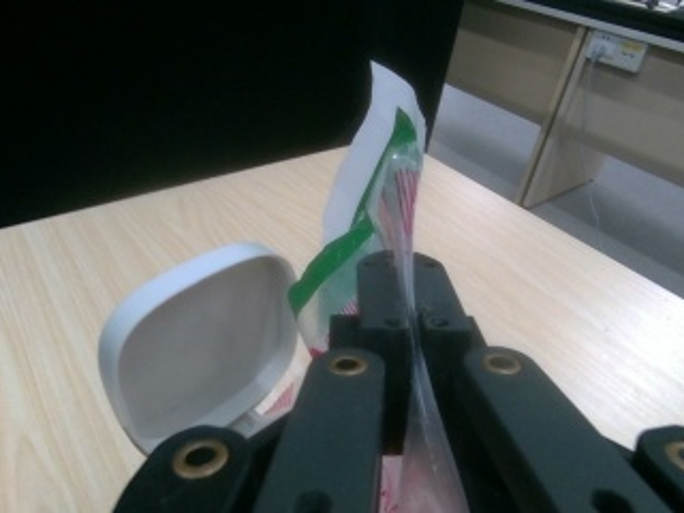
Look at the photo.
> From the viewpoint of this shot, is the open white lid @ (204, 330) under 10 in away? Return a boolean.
True
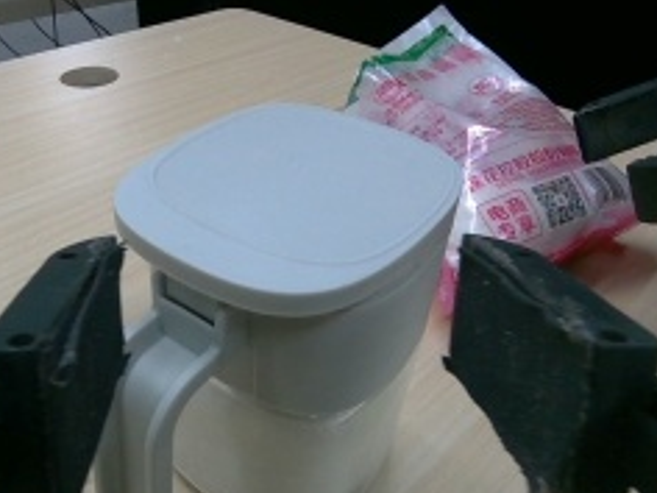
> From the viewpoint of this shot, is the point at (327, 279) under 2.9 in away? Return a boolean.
False
